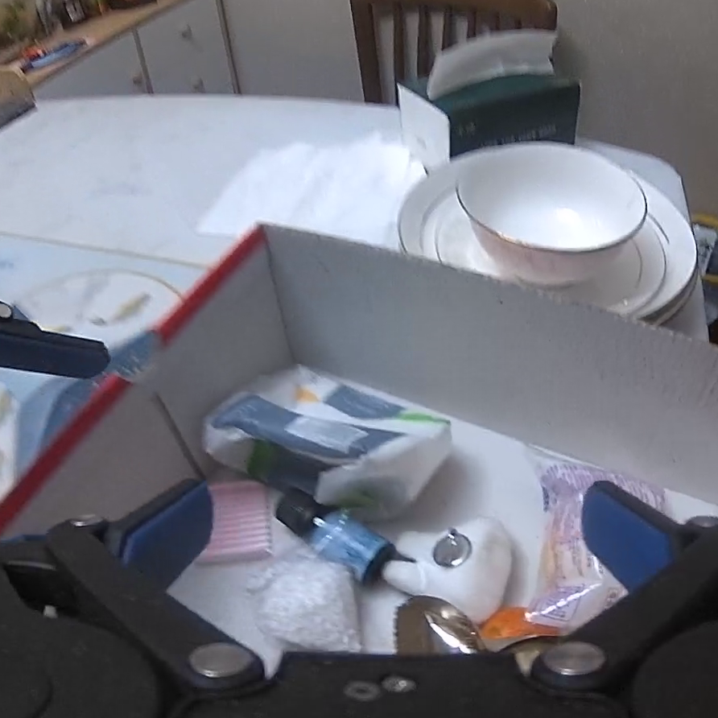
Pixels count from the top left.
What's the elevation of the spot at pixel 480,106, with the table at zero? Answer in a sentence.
The spot at pixel 480,106 is 2.9 in above the table.
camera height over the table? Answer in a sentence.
The camera is 11.3 in above the table.
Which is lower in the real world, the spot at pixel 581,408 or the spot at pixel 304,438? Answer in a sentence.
Of the spot at pixel 581,408 and the spot at pixel 304,438, the spot at pixel 581,408 is lower.
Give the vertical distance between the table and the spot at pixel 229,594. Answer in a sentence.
Measured up from the table, the spot at pixel 229,594 is at 0.0 in.
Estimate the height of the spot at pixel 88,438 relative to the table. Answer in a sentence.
Relative to the table, the height of the spot at pixel 88,438 is 3.9 in.
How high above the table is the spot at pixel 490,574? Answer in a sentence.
The spot at pixel 490,574 is 1.1 in above the table.
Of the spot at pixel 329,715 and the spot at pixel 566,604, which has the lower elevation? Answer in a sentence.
Of the spot at pixel 329,715 and the spot at pixel 566,604, the spot at pixel 566,604 is lower.
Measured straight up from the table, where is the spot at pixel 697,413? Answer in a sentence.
Relative to the table, the height of the spot at pixel 697,413 is 2.8 in.
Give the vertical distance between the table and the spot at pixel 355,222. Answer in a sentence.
Relative to the table, the height of the spot at pixel 355,222 is 0.0 in.
